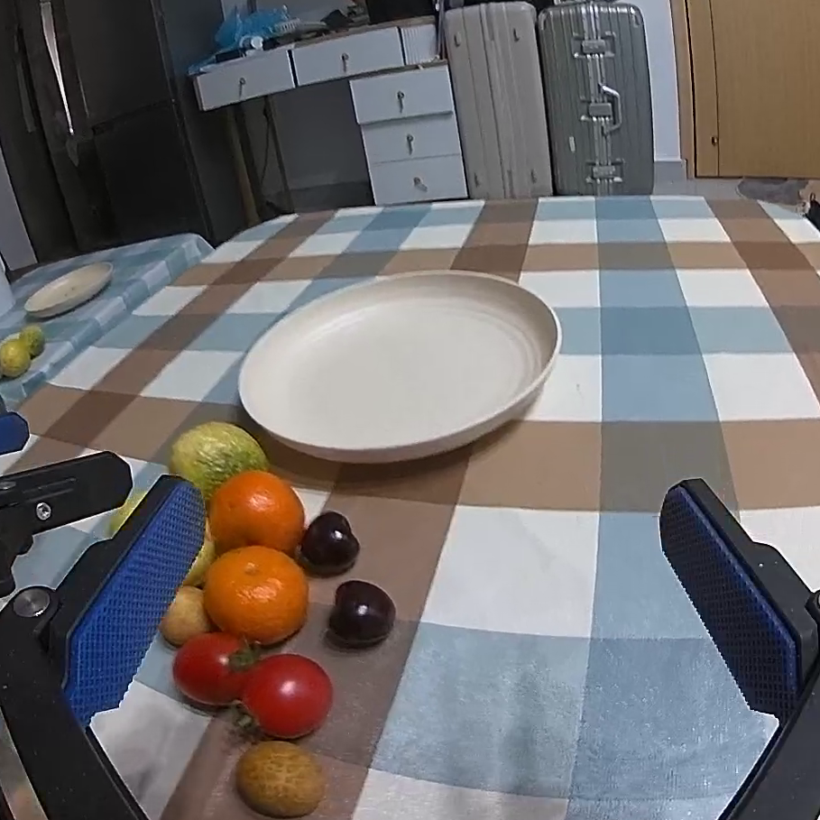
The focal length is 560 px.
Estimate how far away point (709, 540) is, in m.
0.089
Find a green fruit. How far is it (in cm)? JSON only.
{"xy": [214, 450], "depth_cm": 25.5}
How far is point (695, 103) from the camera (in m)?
2.205
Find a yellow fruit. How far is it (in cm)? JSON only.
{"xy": [279, 780], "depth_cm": 12.8}
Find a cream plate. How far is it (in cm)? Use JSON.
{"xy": [404, 364], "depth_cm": 38.3}
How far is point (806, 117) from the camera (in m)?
2.098
